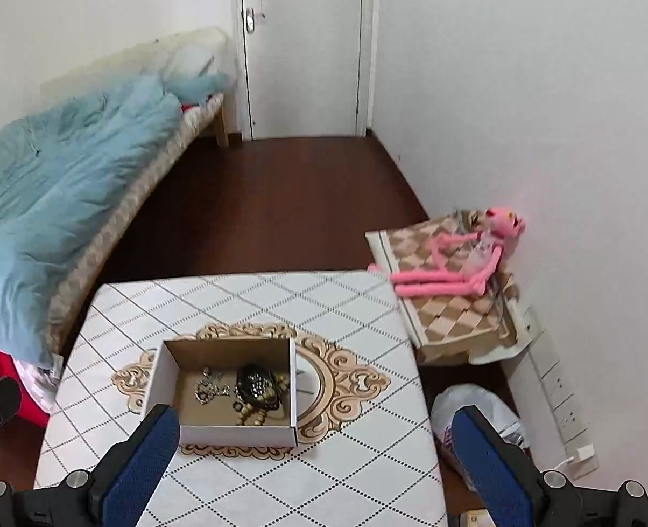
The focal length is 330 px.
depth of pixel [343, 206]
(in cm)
Approximately 164.3cm.
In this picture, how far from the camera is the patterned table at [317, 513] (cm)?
Roughly 29.2cm from the viewpoint.
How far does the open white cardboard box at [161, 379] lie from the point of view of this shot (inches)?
The depth is 14.5in.
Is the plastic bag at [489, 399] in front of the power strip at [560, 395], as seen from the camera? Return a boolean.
false
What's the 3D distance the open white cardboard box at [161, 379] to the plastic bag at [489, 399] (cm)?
It comes to 73.6cm.
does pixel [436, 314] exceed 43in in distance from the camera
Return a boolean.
false
